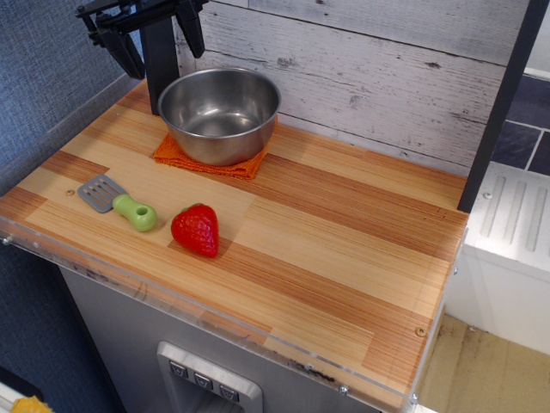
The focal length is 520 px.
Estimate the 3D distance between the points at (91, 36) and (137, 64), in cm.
4.2
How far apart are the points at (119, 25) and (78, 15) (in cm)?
3.1
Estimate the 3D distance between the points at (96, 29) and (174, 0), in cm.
6.7
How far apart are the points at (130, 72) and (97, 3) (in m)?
0.06
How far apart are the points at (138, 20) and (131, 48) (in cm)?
3.1
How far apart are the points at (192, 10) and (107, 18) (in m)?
0.07
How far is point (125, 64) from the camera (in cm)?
43.6
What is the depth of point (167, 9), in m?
0.42
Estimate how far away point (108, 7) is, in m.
0.41
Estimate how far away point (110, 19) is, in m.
0.42
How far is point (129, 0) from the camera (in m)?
0.40
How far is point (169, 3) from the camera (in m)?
0.42
